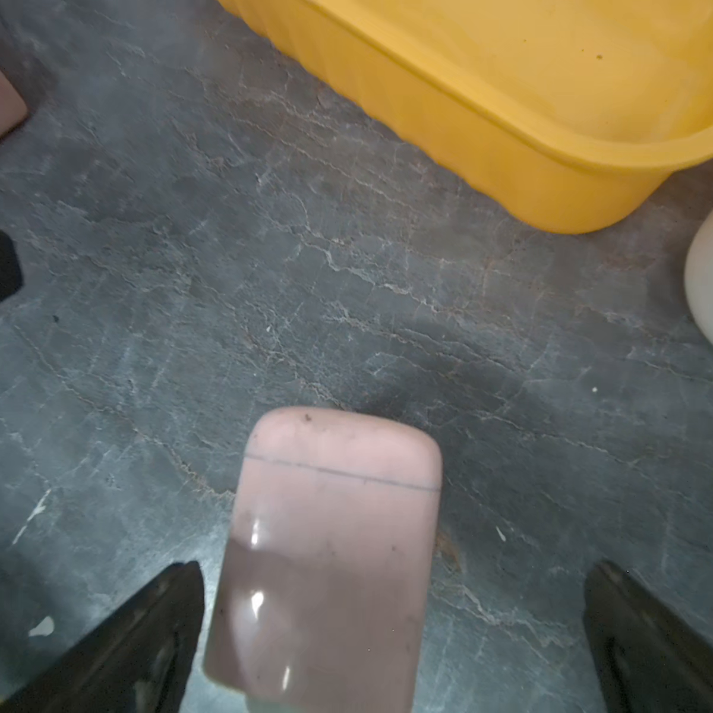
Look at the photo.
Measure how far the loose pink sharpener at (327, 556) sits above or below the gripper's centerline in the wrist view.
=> up: 4 millimeters
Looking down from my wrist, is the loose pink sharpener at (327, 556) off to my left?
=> yes
